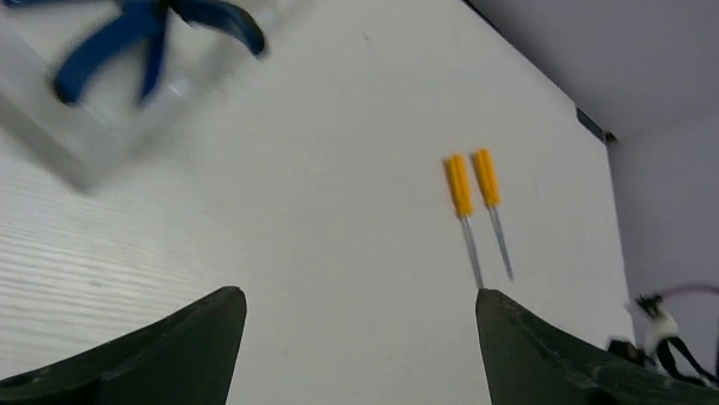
Query: In the image, does the small orange screwdriver near (481, 158) appear up or down from the blue pliers near (148, 0)?
Result: Down
Query: Would the fingers be to the left of the blue pliers near (148, 0) in this picture? Write 1 for yes and 0 for no.
Result: 0
Query: Horizontally in the frame, is the hand to the right or left of the white divided tray near (84, 138)?
Result: Right
Query: The blue pliers near (148, 0): which way does the small orange screwdriver near (481, 158) have to move to get there, right or left?
Result: Left
Query: Does the blue pliers near (148, 0) have to move farther from or closer to the camera to get to the small orange screwdriver near (481, 158)?
Result: Farther
Query: With the camera as the reference point, is the small orange screwdriver near (481, 158) closer or farther than the white divided tray near (84, 138)?
Result: Farther
